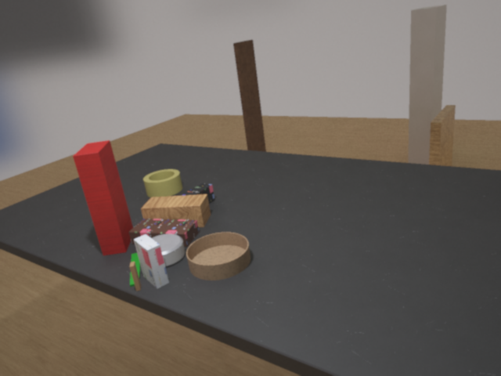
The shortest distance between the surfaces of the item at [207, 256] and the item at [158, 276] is 0.046 m.
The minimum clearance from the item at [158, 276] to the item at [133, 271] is 0.016 m.
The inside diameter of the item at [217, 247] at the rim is 0.119 m.
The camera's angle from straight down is 68°.
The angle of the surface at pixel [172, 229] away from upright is 89°.
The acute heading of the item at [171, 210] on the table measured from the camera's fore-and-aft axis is 78°.
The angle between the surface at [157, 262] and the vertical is 0°.
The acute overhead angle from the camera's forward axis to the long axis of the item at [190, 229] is 70°.
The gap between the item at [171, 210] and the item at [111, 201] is 0.028 m.
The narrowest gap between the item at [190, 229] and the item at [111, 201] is 0.006 m.
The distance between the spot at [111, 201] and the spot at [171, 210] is 0.151 m.
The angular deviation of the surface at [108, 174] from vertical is 1°.
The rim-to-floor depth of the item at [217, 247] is 0.030 m.
